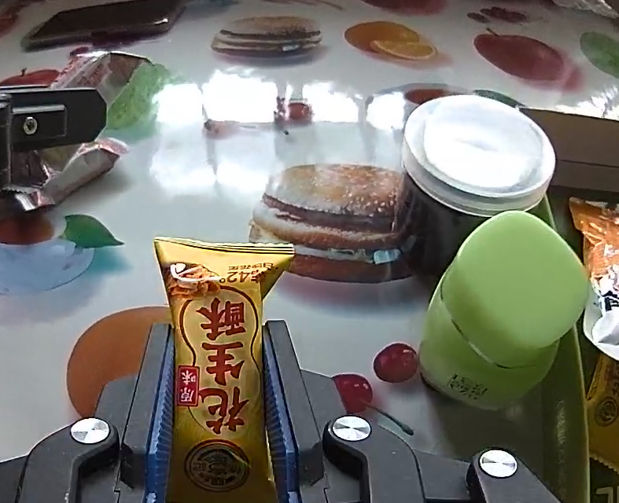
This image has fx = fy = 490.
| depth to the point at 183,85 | 13.3 in |
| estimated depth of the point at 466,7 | 16.8 in |
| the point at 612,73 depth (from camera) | 13.7 in |
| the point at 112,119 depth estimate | 12.4 in |
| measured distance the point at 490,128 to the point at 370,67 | 6.6 in |
